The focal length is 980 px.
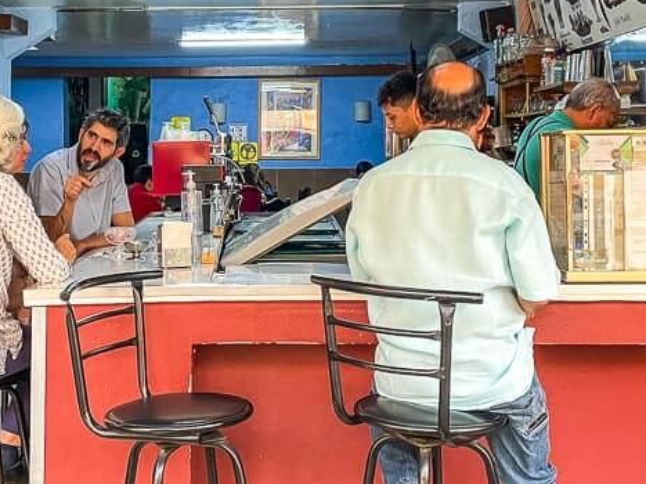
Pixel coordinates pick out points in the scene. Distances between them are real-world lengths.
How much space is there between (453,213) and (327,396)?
104 centimetres

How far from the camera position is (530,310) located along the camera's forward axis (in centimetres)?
269

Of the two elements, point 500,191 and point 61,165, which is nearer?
point 500,191

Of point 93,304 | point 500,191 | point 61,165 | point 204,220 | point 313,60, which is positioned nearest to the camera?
point 500,191

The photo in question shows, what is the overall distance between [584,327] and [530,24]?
496 cm

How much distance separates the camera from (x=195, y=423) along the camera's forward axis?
8.60 feet

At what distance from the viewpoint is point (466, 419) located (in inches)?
103

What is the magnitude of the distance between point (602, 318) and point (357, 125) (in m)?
10.4

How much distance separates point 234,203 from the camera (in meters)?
5.41

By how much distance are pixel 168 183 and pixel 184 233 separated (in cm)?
243

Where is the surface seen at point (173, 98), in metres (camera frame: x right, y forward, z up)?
(-2.07, 13.36, 1.99)

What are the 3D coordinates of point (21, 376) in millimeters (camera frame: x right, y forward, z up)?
(-1037, 3382, -460)

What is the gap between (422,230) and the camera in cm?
260

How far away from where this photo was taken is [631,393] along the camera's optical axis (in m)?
3.41

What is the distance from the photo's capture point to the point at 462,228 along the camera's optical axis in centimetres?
258

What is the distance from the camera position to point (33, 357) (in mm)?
3141

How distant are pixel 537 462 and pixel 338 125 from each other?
10757mm

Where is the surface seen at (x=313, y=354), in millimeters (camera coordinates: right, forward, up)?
(-35, 3352, -375)

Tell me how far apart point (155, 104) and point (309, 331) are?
1067 cm

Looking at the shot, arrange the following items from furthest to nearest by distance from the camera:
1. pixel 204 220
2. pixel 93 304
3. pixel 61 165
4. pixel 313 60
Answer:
1. pixel 313 60
2. pixel 61 165
3. pixel 204 220
4. pixel 93 304

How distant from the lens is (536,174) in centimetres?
471

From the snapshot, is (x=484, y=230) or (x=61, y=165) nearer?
(x=484, y=230)

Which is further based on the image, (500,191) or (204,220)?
(204,220)
